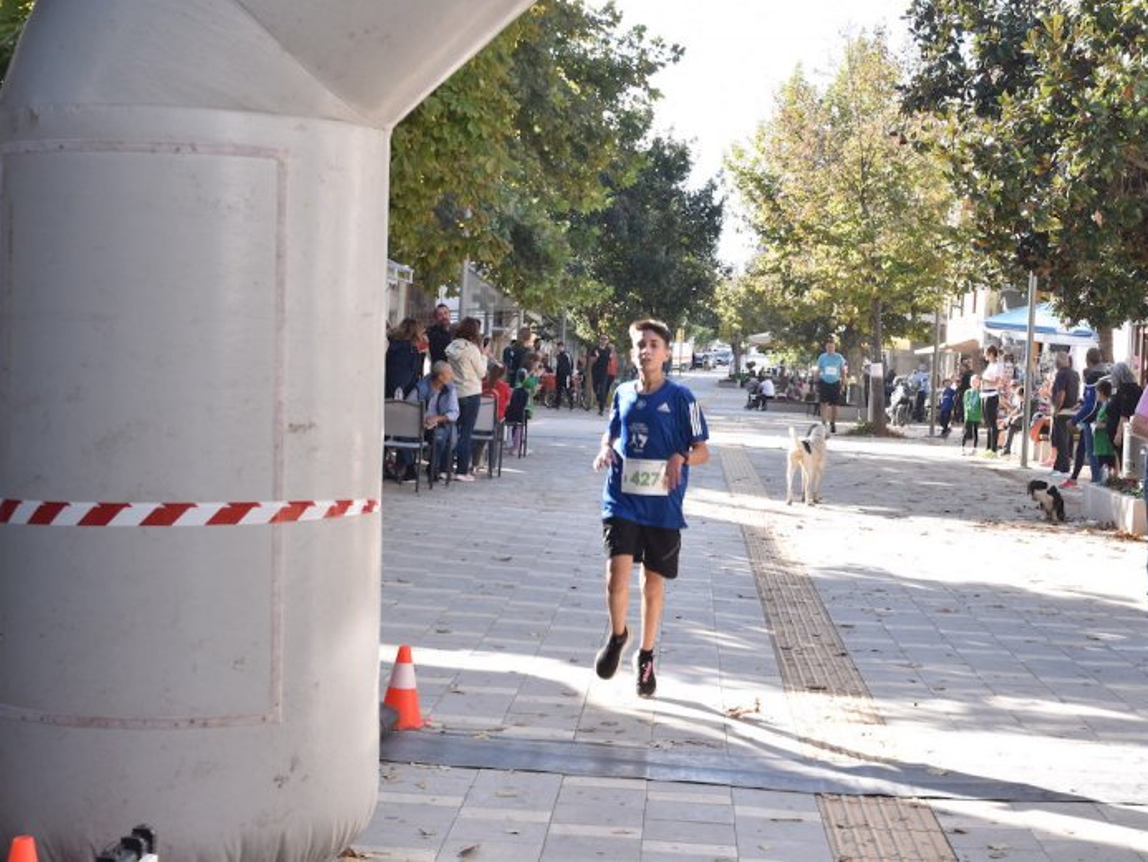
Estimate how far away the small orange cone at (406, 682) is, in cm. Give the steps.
Edge pixels: (399, 646), (413, 730)
Actual size ~ 35.3 cm
Size in pixels = sqrt((413 - 399)**2 + (730 - 646)**2) = 85 px
Focal length ~ 1850 px
Depth = focal length * actual size / size in pixels = 1850 * 35.3 / 85 = 768.3 cm
